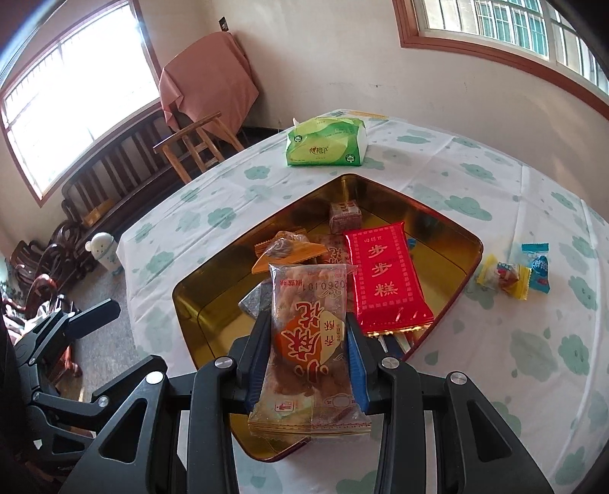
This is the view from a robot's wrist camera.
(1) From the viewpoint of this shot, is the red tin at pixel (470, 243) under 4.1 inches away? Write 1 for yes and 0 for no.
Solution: 0
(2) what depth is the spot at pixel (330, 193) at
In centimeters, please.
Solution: ~26.1 centimeters
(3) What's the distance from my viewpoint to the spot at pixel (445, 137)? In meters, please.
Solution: ~0.396 meters
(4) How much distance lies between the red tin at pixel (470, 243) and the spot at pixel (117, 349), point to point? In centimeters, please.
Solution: ~154.3 centimeters
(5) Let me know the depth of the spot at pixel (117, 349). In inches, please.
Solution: ~37.0 inches
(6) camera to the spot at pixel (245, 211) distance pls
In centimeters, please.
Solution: ~34.0 centimeters
